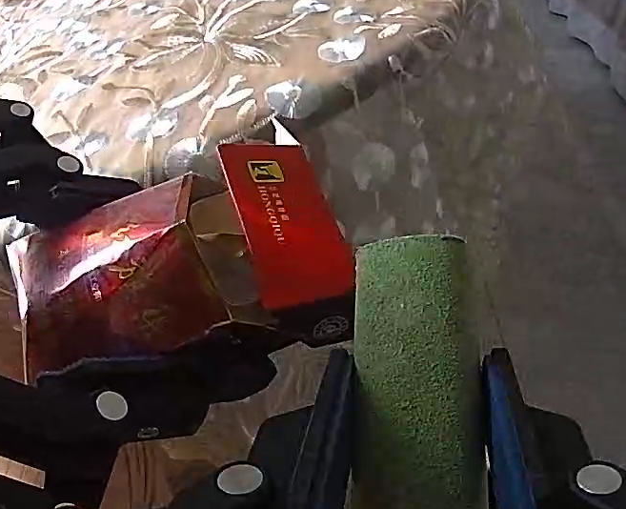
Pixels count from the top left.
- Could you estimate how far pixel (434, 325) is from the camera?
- 11.1 cm.
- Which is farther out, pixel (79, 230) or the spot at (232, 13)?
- That would be the spot at (232, 13).
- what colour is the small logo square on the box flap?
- yellow and black
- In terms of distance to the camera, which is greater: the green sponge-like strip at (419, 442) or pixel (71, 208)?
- It would be pixel (71, 208).
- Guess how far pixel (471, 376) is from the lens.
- I'd say 10.7 cm.
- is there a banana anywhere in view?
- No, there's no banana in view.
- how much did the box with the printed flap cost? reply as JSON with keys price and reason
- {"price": null, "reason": "can't tell the price from the photo"}
